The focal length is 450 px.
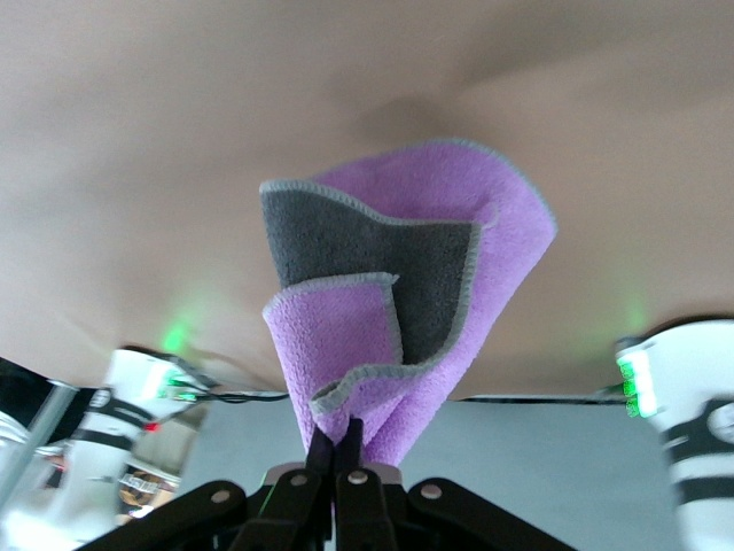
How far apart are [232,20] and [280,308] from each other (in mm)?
264

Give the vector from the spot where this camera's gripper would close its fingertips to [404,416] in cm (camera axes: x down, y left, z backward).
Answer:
(-0.7, -2.4, -0.5)

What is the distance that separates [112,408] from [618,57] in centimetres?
96.5

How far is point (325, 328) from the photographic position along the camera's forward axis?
6.66 inches

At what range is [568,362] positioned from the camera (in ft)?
2.074

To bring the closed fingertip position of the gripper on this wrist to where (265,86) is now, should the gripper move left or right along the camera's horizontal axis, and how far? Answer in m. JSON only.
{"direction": "left", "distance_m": 0.076}

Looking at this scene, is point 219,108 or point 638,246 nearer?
point 219,108

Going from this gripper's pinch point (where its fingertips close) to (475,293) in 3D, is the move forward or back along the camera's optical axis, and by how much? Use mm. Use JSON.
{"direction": "forward", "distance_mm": 19}

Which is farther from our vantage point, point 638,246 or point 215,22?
point 638,246

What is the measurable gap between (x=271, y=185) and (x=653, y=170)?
12.83 inches

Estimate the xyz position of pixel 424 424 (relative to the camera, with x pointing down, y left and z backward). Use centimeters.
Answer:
(6.0, -2.2, -18.0)

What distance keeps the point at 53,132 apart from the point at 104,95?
3.88 inches

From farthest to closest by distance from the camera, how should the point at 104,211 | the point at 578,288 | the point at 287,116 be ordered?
the point at 104,211 > the point at 578,288 > the point at 287,116

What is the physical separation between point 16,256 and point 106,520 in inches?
18.66

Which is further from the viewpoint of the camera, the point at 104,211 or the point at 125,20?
the point at 104,211

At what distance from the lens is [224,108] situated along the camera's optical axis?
0.393m

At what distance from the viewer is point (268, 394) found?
1019 millimetres

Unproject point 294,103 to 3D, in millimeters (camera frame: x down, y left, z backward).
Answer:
(-147, 64, -376)

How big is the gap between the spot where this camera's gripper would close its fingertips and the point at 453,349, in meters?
0.054

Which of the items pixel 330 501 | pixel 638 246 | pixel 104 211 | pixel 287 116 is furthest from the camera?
pixel 104 211

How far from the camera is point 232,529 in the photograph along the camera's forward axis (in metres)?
0.107

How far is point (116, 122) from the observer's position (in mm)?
429

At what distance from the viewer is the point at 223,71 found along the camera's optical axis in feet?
1.192

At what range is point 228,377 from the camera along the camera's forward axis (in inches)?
38.78

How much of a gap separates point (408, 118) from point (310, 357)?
0.262 m

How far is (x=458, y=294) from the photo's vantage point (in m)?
0.175

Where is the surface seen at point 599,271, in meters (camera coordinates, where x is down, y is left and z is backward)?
(-0.006, -0.243, -0.467)
